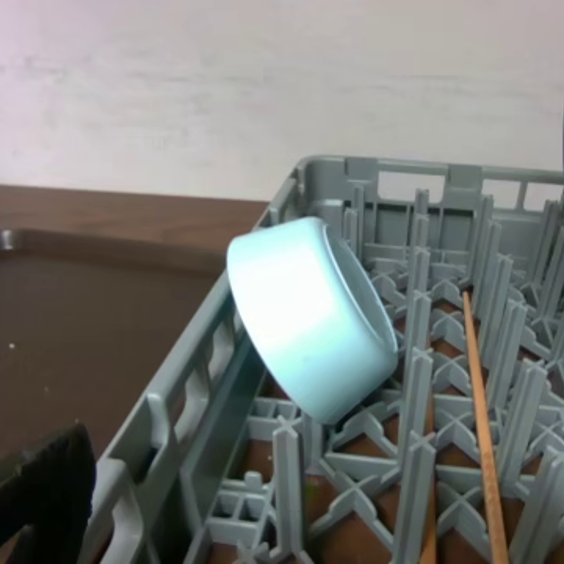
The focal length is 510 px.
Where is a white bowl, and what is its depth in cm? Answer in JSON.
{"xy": [317, 321], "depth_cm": 23.8}
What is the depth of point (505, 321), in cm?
29.2
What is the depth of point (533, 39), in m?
0.52
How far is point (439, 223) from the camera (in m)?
0.48
